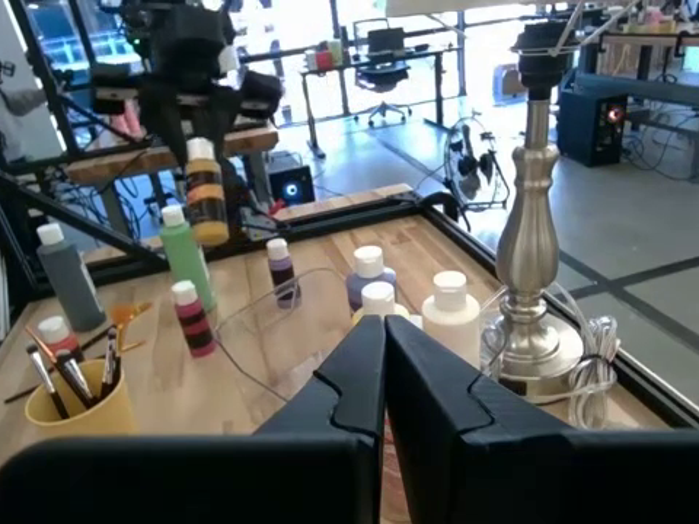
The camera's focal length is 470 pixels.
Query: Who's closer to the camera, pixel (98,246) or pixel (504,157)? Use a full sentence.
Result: Comparing pixel (98,246) with pixel (504,157), the nearer to the camera is pixel (98,246).
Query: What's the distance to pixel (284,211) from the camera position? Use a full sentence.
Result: The camera is separated from pixel (284,211) by 0.99 metres.
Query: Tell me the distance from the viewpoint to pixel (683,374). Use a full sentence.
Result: The picture puts pixel (683,374) at a depth of 1.56 metres.
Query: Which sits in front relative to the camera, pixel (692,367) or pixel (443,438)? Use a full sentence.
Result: Comparing how far pixel (692,367) and pixel (443,438) are from the camera, the nearer is pixel (443,438).
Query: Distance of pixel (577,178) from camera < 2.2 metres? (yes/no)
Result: no
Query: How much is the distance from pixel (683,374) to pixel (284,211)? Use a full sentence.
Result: Pixel (683,374) and pixel (284,211) are 1.45 metres apart.
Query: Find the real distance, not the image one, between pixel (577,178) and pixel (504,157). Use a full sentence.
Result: The estimated distance from pixel (504,157) to pixel (577,178) is 0.61 metres.
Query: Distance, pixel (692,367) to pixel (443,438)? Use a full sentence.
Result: The straight-line distance between pixel (692,367) and pixel (443,438) is 1.93 metres.
